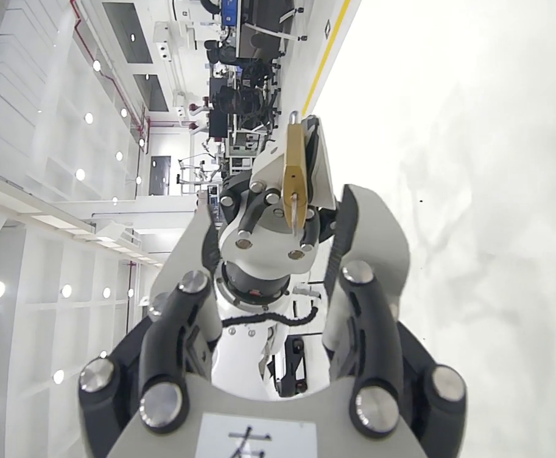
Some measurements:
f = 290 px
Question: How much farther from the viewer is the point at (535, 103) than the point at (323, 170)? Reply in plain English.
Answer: That's about 1.3 inches.

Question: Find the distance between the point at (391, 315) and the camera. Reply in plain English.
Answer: The depth is 3.1 inches.

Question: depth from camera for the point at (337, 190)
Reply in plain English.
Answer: Its depth is about 20.6 inches.

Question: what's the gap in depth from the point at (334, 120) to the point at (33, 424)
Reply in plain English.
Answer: Close to 111.9 inches.

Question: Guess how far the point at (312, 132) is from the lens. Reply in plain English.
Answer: It's about 6.0 inches away.

